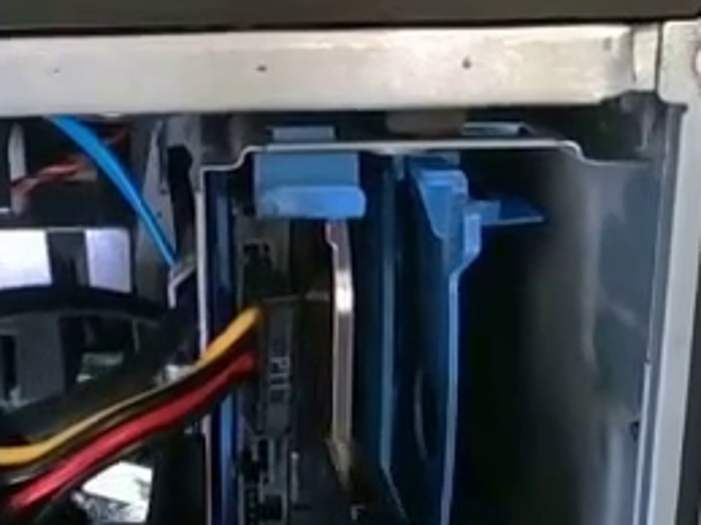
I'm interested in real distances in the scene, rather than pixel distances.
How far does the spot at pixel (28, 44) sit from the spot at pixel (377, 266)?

Roughly 9.2 centimeters.

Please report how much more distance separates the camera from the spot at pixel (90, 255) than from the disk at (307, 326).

Roughly 4.4 centimeters.

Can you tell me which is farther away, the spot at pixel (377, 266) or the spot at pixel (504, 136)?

The spot at pixel (377, 266).

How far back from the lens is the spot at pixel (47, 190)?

Roughly 21.3 centimeters.

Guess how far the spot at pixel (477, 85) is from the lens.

Roughly 14.9 centimeters.

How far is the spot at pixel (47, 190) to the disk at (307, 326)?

Roughly 7.0 centimeters.

